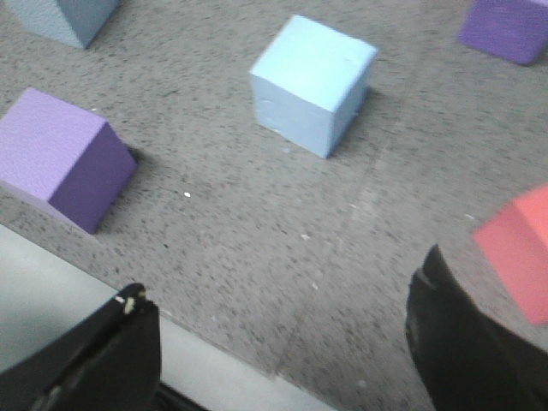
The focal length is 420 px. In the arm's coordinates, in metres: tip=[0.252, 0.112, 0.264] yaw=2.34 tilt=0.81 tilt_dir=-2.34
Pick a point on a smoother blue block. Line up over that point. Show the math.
Smoother blue block: at (71, 21)
Where the gripper would land: (292, 361)
Offset right in the picture ≈ -0.165 m
Offset up in the picture ≈ 0.248 m
Picture right, in the arm's axes = (cos(yaw), sin(yaw)) = (cos(2.34), sin(2.34)) = (-0.696, 0.718)
Picture up, in the arm's axes = (-sin(yaw), cos(yaw)) = (-0.718, -0.696)
Move = offset right × picture right + offset up × picture up = -0.165 × (-0.696, 0.718) + 0.248 × (-0.718, -0.696) = (-0.063, -0.291) m
Goal = tip + move = (0.252, 0.112) + (-0.063, -0.291) = (0.189, -0.179) m
Length of the move = √((-0.063)² + (-0.291)²) = 0.298 m
Lined up already (within 0.02 m)? 0.298 ≥ 0.02, so no
